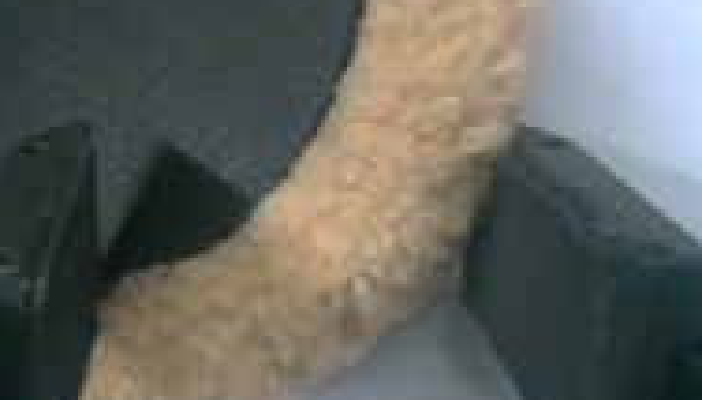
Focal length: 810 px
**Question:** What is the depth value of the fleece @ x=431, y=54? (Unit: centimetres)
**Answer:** approximately 9.0 cm

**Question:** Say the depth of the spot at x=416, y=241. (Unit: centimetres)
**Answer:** approximately 9.2 cm

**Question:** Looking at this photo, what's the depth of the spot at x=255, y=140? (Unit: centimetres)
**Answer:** approximately 9.7 cm

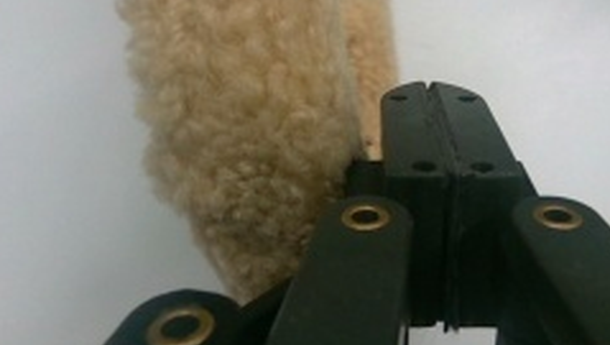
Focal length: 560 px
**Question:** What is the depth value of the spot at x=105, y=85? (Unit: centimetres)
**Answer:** approximately 21.2 cm

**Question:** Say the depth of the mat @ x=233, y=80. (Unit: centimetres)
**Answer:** approximately 9.4 cm

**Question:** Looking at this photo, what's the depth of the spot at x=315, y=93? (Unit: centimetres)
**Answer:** approximately 9.5 cm

